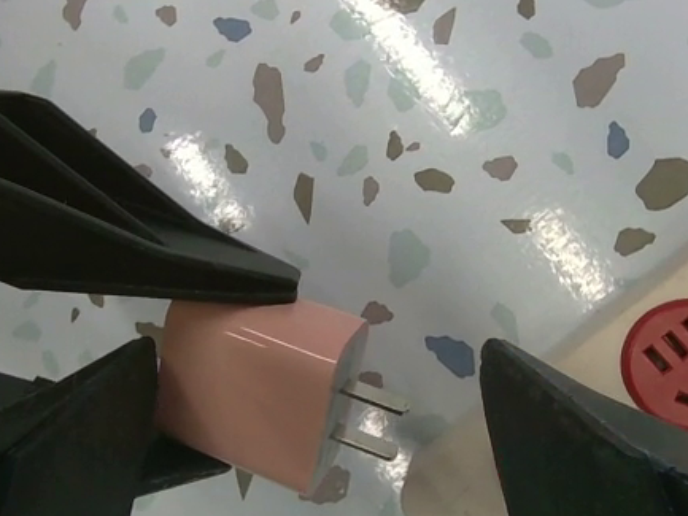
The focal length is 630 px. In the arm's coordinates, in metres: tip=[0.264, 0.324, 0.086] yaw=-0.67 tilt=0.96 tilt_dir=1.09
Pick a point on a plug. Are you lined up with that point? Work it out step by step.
Plug: pixel (258, 385)
Spot straight below the gripper: (316, 354)
Error right in the picture ≈ -0.010 m
Error up in the picture ≈ -0.005 m
Picture right, in the arm's axes = (cos(yaw), sin(yaw)) = (cos(-0.67), sin(-0.67)) = (0.784, -0.621)
Picture up, in the arm's axes = (-sin(yaw), cos(yaw)) = (0.621, 0.784)
Move = error right × picture right + error up × picture up = -0.010 × (0.784, -0.621) + (-0.005) × (0.621, 0.784) = (-0.011, 0.002) m
New position = tip + move = (0.264, 0.324) + (-0.011, 0.002) = (0.253, 0.326) m
Distance to move = √((-0.011)² + 0.002²) = 0.011 m
Lined up (within 0.02 m)? 0.011 < 0.02, so yes
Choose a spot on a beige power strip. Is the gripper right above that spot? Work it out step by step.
Beige power strip: pixel (453, 500)
Spot straight below the gripper: (316, 354)
Error right in the picture ≈ 0.029 m
Error up in the picture ≈ -0.046 m
Picture right, in the arm's axes = (cos(yaw), sin(yaw)) = (cos(-0.67), sin(-0.67)) = (0.784, -0.621)
Picture up, in the arm's axes = (-sin(yaw), cos(yaw)) = (0.621, 0.784)
Move = error right × picture right + error up × picture up = 0.029 × (0.784, -0.621) + (-0.046) × (0.621, 0.784) = (-0.006, -0.054) m
New position = tip + move = (0.264, 0.324) + (-0.006, -0.054) = (0.258, 0.270) m
Distance to move = √((-0.006)² + (-0.054)²) = 0.054 m
Lined up (within 0.02 m)? 0.054 ≥ 0.02, so no
